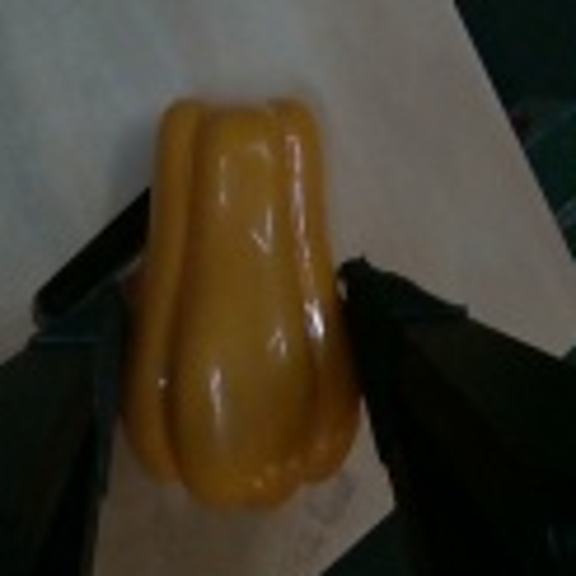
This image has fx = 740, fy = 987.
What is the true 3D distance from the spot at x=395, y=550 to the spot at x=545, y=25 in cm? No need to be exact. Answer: 16
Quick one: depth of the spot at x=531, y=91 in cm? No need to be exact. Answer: 27
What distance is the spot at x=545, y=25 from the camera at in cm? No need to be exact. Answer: 28
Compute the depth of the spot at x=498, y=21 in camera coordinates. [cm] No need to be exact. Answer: 27
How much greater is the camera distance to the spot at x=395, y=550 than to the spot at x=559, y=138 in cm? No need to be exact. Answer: 5
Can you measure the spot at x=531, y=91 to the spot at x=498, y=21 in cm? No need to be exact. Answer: 2
